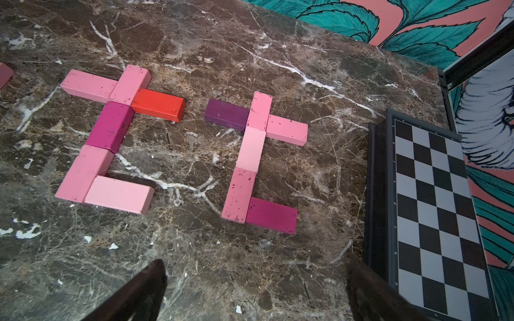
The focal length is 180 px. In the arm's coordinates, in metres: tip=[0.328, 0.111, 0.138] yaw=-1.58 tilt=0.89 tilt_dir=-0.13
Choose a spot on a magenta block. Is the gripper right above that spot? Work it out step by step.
Magenta block: at (111, 126)
Spot straight below the gripper: (240, 258)
Gap right in the image: about -0.166 m
Gap up in the image: about 0.137 m
Image right, in the arm's axes = (cos(yaw), sin(yaw)) = (cos(-1.58), sin(-1.58)) = (-0.009, -1.000)
Image up, in the arm's axes = (-sin(yaw), cos(yaw)) = (1.000, -0.009)
Move = gap right * image right + gap up * image up = -0.166 * (-0.009, -1.000) + 0.137 * (1.000, -0.009) = (0.138, 0.165) m
New position = tip + move = (0.328, 0.111) + (0.138, 0.165) = (0.466, 0.276) m
Length of the move = sqrt(0.138^2 + 0.165^2) = 0.215 m
Lined up (within 0.02 m)? 0.215 >= 0.02, so no
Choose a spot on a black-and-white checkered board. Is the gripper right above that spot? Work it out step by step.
Black-and-white checkered board: at (443, 275)
Spot straight below the gripper: (240, 258)
Gap right in the image: about 0.229 m
Gap up in the image: about -0.015 m
Image right, in the arm's axes = (cos(yaw), sin(yaw)) = (cos(-1.58), sin(-1.58)) = (-0.009, -1.000)
Image up, in the arm's axes = (-sin(yaw), cos(yaw)) = (1.000, -0.009)
Move = gap right * image right + gap up * image up = 0.229 * (-0.009, -1.000) + (-0.015) * (1.000, -0.009) = (-0.017, -0.229) m
New position = tip + move = (0.328, 0.111) + (-0.017, -0.229) = (0.311, -0.118) m
Length of the move = sqrt((-0.017)^2 + (-0.229)^2) = 0.230 m
Lined up (within 0.02 m)? 0.230 >= 0.02, so no
